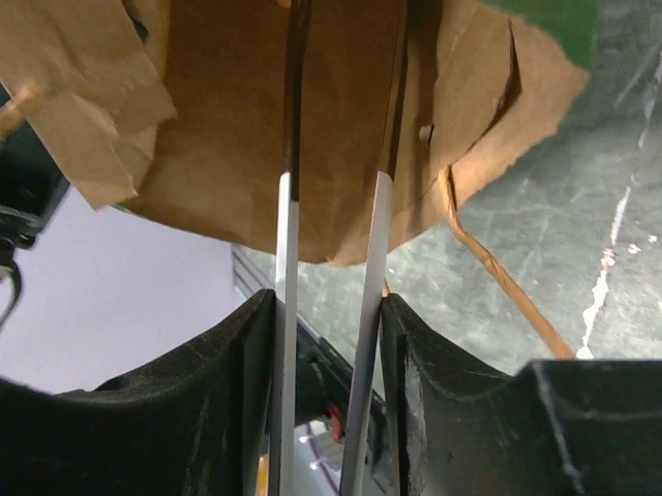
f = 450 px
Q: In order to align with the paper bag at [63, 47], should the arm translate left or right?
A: To grasp the paper bag at [63, 47], the jaws have to slide left.
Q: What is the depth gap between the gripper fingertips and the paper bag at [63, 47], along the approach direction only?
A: The approach-axis offset between the TCP and the paper bag at [63, 47] is 4.6 cm.
